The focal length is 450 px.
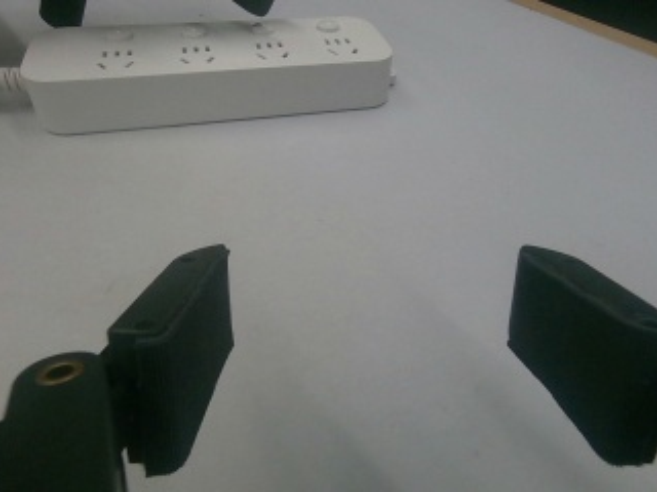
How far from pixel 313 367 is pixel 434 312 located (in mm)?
53

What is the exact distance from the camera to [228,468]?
0.430 feet

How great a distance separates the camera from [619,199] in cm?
23.4

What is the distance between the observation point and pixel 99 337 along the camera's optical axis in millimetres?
157

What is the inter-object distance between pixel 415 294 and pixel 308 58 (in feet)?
0.500

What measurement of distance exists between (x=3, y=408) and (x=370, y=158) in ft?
0.627

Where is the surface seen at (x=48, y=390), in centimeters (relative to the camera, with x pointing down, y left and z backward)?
(1.9, 3.7, -5.8)

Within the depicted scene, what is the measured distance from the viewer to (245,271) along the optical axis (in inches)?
7.21

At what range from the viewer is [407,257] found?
0.195 meters

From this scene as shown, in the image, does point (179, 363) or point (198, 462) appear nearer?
point (179, 363)

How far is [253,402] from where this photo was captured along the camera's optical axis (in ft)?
0.477

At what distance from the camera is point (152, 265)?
7.15 inches

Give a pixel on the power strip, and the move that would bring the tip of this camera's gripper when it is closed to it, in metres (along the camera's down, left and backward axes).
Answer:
(206,62), offset (-0.107, 0.074, -0.129)

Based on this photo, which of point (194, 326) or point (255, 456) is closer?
point (194, 326)

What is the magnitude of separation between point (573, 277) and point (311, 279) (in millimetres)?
112

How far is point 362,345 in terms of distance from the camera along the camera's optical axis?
0.535 ft

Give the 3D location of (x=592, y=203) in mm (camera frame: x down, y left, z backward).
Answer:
(-22, -135, -229)

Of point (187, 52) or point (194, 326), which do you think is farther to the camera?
point (187, 52)
